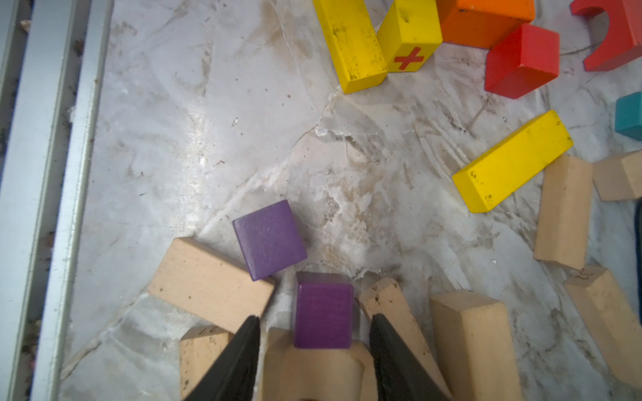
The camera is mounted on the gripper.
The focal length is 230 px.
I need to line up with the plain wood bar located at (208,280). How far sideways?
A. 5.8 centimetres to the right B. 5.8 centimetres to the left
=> B
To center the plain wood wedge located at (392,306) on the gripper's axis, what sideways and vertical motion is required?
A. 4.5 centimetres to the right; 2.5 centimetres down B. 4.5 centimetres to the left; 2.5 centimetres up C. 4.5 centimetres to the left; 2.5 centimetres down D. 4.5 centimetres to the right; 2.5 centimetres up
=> A
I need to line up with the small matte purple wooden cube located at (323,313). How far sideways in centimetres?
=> 0.3 centimetres to the right.
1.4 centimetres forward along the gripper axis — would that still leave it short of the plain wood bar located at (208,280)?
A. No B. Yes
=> B
